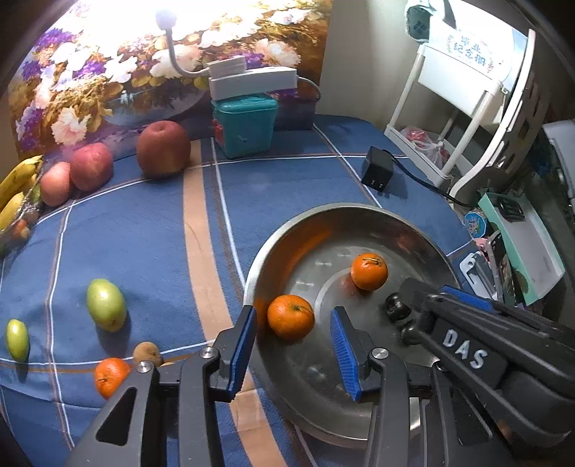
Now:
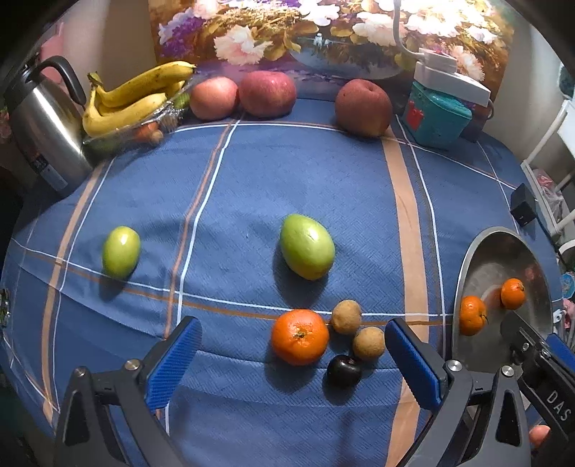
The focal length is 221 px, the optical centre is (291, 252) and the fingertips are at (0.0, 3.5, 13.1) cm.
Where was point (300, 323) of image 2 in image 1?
[103, 369]
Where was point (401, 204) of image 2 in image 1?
[190, 233]
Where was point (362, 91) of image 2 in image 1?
[148, 136]
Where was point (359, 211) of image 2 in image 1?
[146, 258]
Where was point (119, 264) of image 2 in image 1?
[17, 350]
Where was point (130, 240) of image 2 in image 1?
[18, 329]
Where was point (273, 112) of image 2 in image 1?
[95, 183]
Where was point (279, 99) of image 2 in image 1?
[94, 171]
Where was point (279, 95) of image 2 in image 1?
[93, 168]
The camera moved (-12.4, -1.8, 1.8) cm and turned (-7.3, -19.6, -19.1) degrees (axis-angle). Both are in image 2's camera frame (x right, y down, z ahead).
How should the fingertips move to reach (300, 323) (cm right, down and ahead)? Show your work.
In image 1: (103, 369)
Lens distortion: too large to triangulate
Estimated depth ≈ 13.7 cm
Right of the camera = (x − centre x) × depth ÷ focal length = (300 − 291) × 13.7 ÷ 221 = 0.6 cm
Down from the camera = (y − centre y) × depth ÷ focal length = (323 − 252) × 13.7 ÷ 221 = 4.4 cm
From the fingertips = (right, down, depth) − fingertips = (0.6, 4.4, 13.7) − (0.0, 3.5, 13.1) = (0.6, 0.9, 0.6) cm
Is that point where the fingertips would close? maybe
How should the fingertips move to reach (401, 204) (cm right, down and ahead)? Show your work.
In image 1: (190, 233)
Lens distortion: too large to triangulate
Estimated depth ≈ 20.3 cm
Right of the camera ≈ 11.3 cm
Down from the camera ≈ -5.0 cm
From the fingertips = (right, down, depth) − fingertips = (11.3, -5.0, 20.3) − (0.0, 3.5, 13.1) = (11.3, -8.5, 7.2) cm
Is that point where the fingertips would close? no
